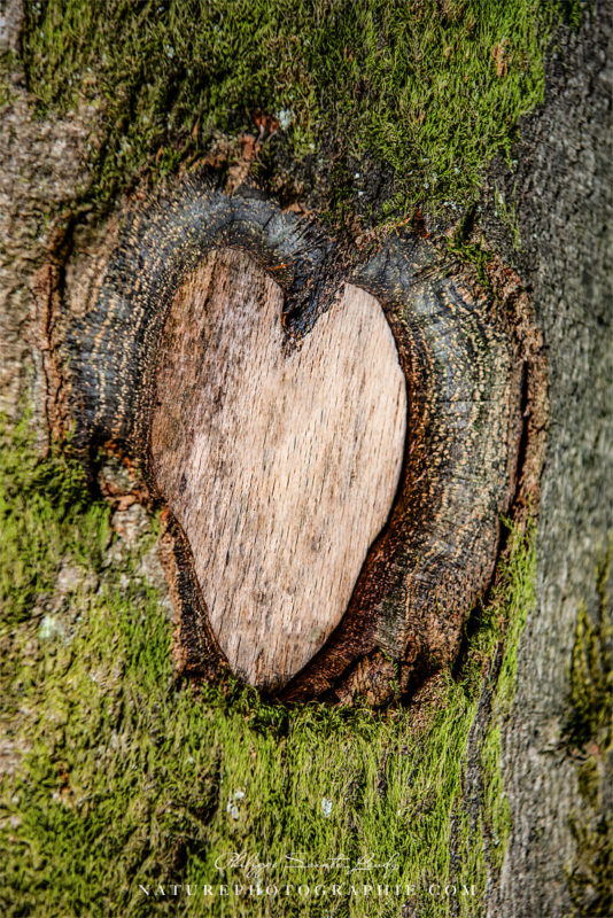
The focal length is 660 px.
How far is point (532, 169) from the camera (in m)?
0.204
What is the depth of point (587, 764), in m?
0.229
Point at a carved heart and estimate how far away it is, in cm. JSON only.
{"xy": [274, 456], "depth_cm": 21.6}
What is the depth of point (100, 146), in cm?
16.1
